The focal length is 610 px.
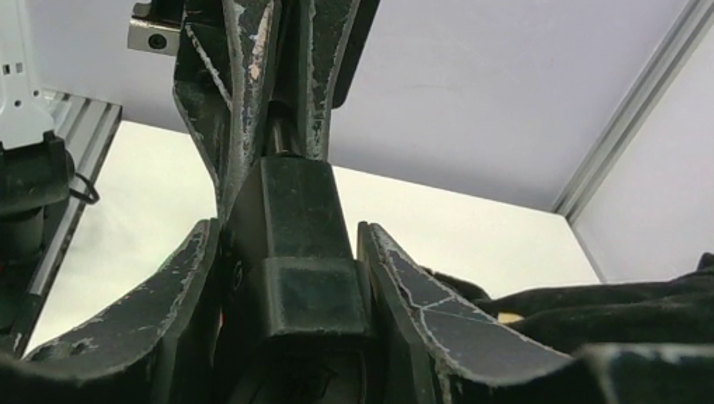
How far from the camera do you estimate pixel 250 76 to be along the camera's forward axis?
145 millimetres

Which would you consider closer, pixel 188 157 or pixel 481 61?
pixel 188 157

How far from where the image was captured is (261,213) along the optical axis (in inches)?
4.77

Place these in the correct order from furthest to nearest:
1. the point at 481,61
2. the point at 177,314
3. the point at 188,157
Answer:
the point at 481,61 → the point at 188,157 → the point at 177,314

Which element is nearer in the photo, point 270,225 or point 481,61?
point 270,225

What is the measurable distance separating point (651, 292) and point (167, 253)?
48.6cm

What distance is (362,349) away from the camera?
0.347 ft

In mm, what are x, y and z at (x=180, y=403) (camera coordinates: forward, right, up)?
(83, -24, -27)

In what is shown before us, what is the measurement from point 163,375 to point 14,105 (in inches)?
19.25

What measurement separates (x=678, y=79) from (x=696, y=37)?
2.31 inches

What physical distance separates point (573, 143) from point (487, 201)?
159mm

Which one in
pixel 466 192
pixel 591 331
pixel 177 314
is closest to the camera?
pixel 177 314

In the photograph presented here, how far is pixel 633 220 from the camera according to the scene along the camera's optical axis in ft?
2.939

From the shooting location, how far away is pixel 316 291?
0.352ft

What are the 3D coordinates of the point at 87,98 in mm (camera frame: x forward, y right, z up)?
(826, -384, 147)

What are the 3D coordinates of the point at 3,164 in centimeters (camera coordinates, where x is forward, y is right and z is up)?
(48.1, -29.6, 3.1)

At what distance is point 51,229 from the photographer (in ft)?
2.011

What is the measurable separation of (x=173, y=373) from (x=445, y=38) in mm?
802

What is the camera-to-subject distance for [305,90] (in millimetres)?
149

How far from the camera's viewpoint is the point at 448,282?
76.5cm

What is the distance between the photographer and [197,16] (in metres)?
0.176

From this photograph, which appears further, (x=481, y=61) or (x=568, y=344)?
(x=481, y=61)

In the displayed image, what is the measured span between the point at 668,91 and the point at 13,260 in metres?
0.849
